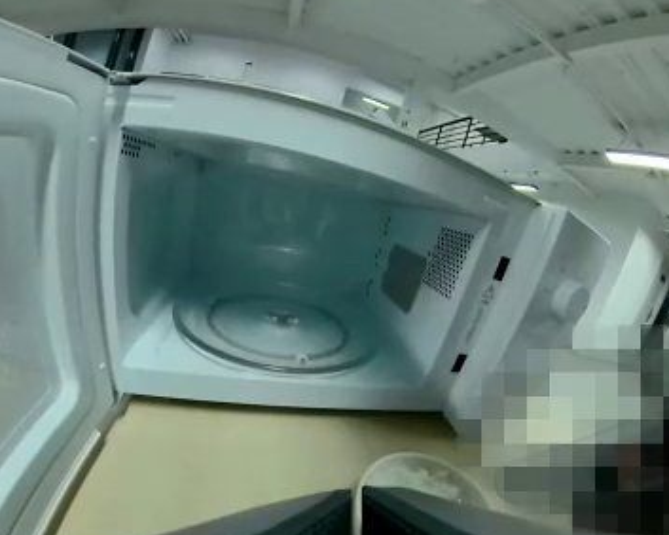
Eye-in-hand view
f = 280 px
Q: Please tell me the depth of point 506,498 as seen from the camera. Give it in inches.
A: That's 7.2 in.
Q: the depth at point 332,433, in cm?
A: Somewhere near 24.2 cm.
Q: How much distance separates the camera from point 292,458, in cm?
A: Looks like 20.5 cm.
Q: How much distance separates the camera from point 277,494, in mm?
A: 167 mm from the camera.
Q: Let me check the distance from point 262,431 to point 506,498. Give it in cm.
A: I get 24.6 cm.
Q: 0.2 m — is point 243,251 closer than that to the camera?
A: No.
